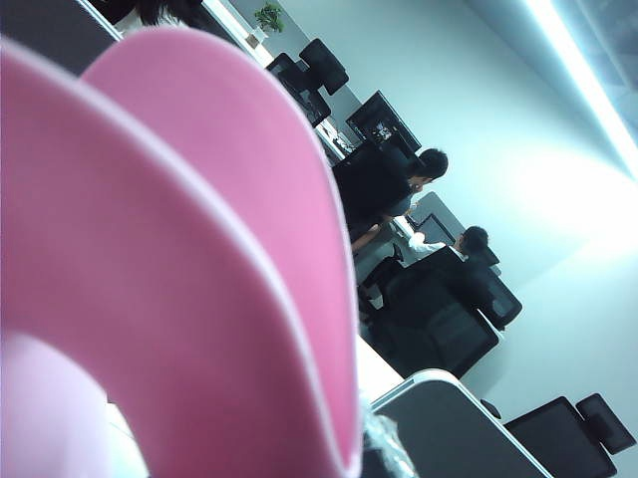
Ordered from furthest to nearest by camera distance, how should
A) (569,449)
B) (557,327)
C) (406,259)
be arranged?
(406,259), (557,327), (569,449)

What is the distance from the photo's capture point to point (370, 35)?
417.7 cm

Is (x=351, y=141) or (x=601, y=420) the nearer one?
(x=601, y=420)

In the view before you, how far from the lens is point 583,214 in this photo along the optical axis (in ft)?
13.238

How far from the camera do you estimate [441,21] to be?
4216 millimetres

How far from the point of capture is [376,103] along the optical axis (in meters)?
4.082

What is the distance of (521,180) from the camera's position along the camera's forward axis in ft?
13.722

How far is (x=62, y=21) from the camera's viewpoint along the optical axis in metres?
0.362

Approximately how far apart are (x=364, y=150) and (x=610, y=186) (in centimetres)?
241.7

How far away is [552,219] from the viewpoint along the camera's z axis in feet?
13.408

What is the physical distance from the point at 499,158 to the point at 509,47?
41.30 inches

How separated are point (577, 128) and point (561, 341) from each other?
1.955m

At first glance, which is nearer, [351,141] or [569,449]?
[569,449]

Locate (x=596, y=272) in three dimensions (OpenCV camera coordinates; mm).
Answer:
(2283, 292, 3827)

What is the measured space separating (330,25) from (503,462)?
4224mm

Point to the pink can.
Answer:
(180, 259)

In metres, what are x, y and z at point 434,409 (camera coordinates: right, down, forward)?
(0.127, 0.200, 0.528)

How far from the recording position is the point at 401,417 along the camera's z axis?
534 millimetres
